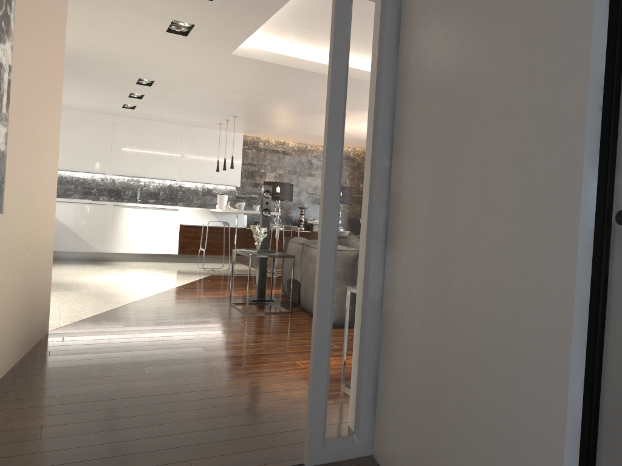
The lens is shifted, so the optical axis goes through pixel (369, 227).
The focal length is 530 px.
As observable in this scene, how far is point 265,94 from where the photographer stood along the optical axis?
22.7 ft

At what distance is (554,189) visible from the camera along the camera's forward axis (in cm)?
117

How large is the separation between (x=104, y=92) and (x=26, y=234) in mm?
5025

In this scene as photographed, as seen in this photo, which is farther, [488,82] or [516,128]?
[488,82]

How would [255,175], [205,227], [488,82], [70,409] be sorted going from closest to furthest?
1. [488,82]
2. [70,409]
3. [205,227]
4. [255,175]

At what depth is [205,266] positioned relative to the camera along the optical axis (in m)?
9.25

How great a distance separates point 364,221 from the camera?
2.09 metres

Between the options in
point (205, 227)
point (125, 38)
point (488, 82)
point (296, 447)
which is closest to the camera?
point (488, 82)

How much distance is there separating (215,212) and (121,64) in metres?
4.17

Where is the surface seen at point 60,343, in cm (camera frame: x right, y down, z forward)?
(-204, 77, 352)

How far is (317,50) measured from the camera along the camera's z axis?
5574 mm

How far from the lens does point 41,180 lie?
11.0ft

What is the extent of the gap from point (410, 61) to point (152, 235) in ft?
27.2

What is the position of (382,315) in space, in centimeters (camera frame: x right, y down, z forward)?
(5, 35, 211)

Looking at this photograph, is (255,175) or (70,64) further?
(255,175)

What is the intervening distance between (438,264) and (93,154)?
899 centimetres

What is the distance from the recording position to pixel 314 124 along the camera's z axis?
8868mm

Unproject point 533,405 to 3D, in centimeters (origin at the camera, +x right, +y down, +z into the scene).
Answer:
(37, 40, 119)

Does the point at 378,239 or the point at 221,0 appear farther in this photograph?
the point at 221,0

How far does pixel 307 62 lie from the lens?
18.6 feet

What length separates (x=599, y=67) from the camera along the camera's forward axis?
1093 mm

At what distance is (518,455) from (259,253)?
4.22 metres

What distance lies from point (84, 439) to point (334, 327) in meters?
1.09
